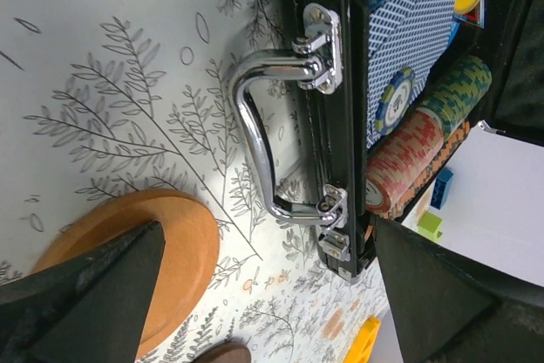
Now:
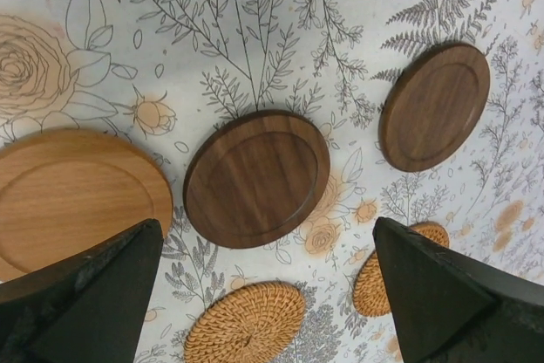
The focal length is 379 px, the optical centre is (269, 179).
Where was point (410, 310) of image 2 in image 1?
on the gripper
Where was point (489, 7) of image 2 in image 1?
[208, 325]
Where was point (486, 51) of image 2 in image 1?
[228, 332]
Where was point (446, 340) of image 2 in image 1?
on the gripper
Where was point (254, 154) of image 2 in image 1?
out of view
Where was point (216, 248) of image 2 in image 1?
out of view
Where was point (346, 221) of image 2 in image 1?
out of view
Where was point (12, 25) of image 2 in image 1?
out of view
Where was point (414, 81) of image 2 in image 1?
out of view
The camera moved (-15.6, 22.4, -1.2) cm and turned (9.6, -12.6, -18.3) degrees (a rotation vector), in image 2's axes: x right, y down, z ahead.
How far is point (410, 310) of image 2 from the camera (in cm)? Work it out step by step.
Same point in image 1: it moves with the camera, so can't triangulate
Depth by eye ≈ 11.2 cm
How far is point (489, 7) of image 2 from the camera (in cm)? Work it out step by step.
Same point in image 1: (208, 325)
Lens distortion: small
Corrected for the turn = (208, 325) rotated by (-9.6, 12.6, 18.3) degrees = (234, 382)
Disparity in y = 382 − 7 = 375 px
Pixels from centre = 382 − 179 = 203 px
Depth = (focal length × move down − pixels from centre × move ahead) / disparity = (379 × 22.4 − 203 × (-1.2)) / 375 = (8489.6 − (-243.6)) / 375 = 8733.2 / 375 = 23.3 cm
